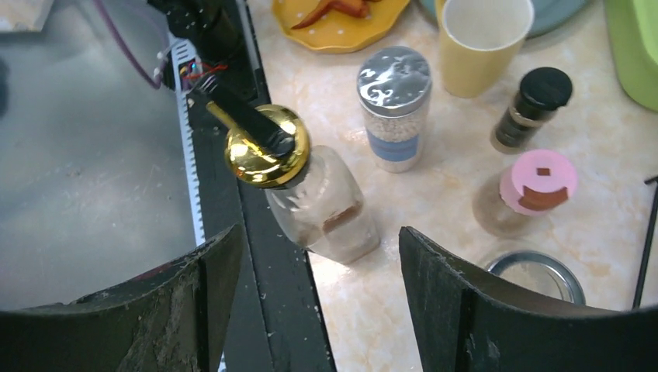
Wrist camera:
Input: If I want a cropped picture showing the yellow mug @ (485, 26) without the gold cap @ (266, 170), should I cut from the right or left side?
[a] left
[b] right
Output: a
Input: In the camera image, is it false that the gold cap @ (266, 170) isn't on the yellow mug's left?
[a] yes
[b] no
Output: a
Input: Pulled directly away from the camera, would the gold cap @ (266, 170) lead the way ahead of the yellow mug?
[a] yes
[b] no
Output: b
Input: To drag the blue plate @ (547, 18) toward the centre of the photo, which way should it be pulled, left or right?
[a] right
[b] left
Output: b
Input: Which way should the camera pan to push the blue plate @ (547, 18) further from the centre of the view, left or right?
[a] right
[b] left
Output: b
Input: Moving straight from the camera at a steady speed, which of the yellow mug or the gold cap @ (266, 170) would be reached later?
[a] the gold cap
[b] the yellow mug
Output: b
